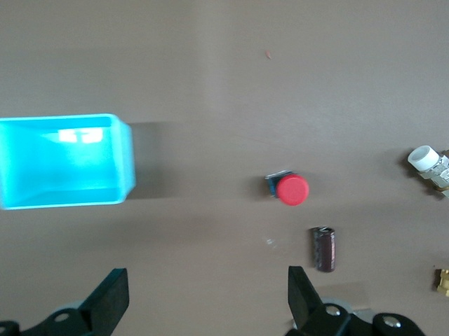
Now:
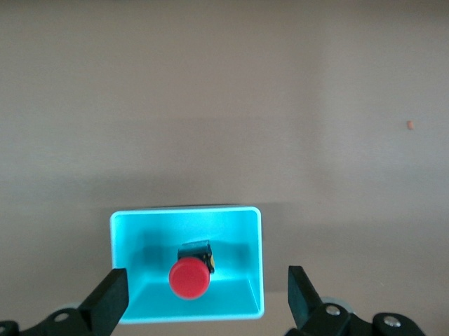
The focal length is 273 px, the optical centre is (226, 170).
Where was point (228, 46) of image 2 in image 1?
out of view
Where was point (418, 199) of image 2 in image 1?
[274, 118]
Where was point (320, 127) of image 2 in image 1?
[188, 56]
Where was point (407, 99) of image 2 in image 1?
[263, 31]
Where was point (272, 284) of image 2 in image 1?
[153, 190]
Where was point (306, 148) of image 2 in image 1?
[177, 74]
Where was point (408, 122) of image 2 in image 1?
[265, 51]
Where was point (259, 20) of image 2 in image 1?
out of view
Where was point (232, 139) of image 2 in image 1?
[113, 67]
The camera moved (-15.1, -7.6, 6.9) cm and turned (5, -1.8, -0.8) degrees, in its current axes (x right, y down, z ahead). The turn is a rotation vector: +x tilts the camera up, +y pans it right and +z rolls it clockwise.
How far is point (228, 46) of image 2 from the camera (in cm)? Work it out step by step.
Match in image 1: out of view, so can't triangulate
Depth by eye: about 32.4 cm
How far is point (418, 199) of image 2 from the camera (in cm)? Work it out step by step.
Match in image 1: (274, 118)
Lens distortion: small
Corrected for the turn = (274, 118) rotated by (-5, 1.8, 0.8) degrees = (283, 143)
Parallax in x = 283 - 418 = -135 px
Pixels from centre = 283 - 226 = 57 px
Depth = (focal length * move right - pixels from centre * move ahead) / parallax = (273 * (-15.1) - 57 * 6.9) / (-135) = (-4122.3 - 393.3) / (-135) = -4515.6 / (-135) = 33.4 cm
